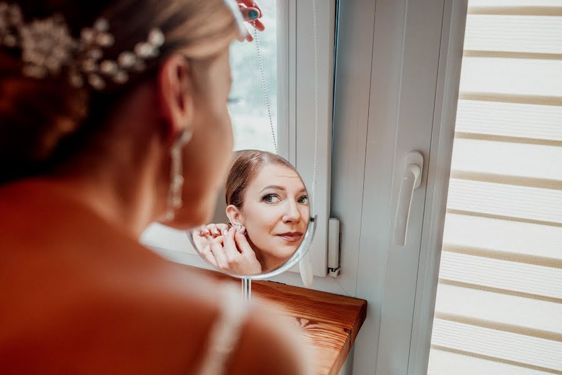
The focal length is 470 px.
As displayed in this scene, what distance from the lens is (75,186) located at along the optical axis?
341mm

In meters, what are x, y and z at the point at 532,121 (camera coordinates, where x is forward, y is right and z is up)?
(0.75, 0.40, 0.11)

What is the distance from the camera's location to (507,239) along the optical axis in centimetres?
82

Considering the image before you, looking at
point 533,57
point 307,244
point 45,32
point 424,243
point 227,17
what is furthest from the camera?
point 424,243

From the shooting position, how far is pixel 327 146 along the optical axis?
850 mm

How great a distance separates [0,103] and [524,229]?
0.80m

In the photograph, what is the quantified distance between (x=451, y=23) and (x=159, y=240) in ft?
1.86

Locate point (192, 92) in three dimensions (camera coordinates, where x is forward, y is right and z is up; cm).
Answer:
(37, -7, 7)

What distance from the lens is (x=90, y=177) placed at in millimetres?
343

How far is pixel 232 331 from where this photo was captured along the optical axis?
342 mm

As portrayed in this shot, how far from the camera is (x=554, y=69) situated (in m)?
0.72

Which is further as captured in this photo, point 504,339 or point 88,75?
point 504,339

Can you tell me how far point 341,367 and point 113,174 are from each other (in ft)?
2.22

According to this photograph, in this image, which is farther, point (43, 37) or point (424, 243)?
point (424, 243)

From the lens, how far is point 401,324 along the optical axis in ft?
3.08

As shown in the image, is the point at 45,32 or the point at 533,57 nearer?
the point at 45,32

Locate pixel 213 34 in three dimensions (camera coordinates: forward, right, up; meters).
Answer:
(0.38, -0.05, 0.12)

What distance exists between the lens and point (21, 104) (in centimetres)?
33

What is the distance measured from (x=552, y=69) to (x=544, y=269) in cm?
34

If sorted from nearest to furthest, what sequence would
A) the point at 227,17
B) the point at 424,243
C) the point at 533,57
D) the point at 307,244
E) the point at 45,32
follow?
the point at 45,32 → the point at 227,17 → the point at 307,244 → the point at 533,57 → the point at 424,243

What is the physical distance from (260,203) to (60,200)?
27 centimetres

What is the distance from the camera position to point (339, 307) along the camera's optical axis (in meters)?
0.92

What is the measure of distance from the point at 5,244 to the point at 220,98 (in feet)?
0.65
